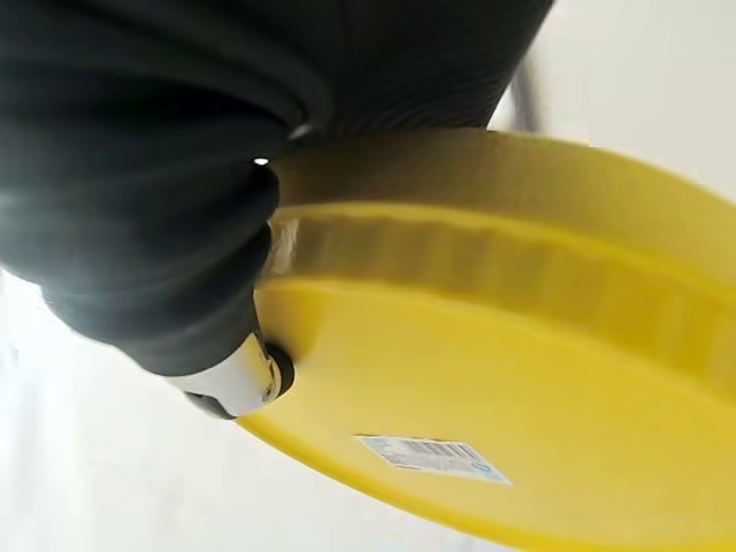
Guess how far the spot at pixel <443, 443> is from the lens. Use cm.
It's 14.0 cm away.

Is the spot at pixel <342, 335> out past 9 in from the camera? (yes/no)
No

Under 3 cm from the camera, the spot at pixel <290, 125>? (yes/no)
No

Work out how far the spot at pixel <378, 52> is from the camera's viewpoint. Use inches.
2.6 in or so.

